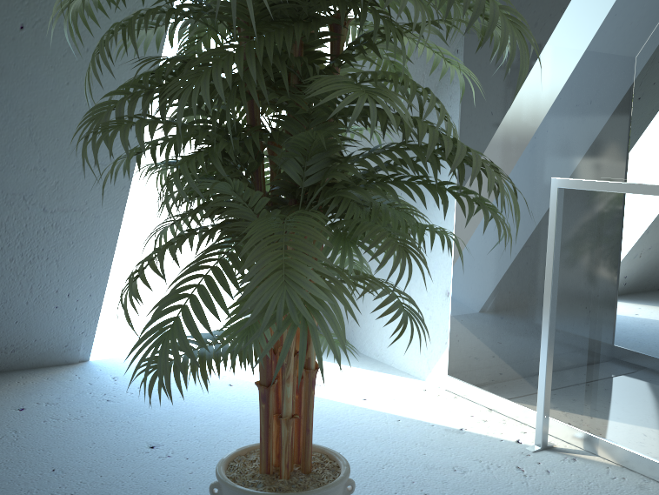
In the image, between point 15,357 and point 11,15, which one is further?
point 15,357

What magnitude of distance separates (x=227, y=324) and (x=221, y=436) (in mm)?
1197

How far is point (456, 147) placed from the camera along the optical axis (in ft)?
4.35

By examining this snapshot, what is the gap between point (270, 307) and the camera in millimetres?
1107

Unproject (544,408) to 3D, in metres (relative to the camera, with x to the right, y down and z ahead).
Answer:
(0.68, 0.51, 2.41)

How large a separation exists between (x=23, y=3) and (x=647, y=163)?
1790 mm

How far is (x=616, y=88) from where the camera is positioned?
7.45 ft

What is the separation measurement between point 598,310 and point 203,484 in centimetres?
129

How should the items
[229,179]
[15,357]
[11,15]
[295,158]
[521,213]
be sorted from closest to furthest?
[229,179] < [295,158] < [11,15] < [521,213] < [15,357]

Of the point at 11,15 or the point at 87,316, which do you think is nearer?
the point at 11,15

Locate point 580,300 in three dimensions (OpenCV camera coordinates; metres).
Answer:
(0.80, 0.17, 2.43)

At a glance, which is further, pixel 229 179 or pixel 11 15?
pixel 11 15

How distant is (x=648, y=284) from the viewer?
221cm

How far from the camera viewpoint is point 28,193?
2.55m

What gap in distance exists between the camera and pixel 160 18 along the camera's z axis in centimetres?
151

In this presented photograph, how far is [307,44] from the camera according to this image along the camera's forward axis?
1.50 metres

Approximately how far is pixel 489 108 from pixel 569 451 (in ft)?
3.93

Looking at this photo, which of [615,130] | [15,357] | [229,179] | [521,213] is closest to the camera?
[229,179]

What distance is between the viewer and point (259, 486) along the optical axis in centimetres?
157

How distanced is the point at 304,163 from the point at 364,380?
5.91 ft

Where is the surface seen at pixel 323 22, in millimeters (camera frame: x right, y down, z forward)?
(-11, -431, 1474)

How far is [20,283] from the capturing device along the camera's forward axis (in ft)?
9.25

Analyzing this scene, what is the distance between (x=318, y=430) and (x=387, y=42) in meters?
1.56
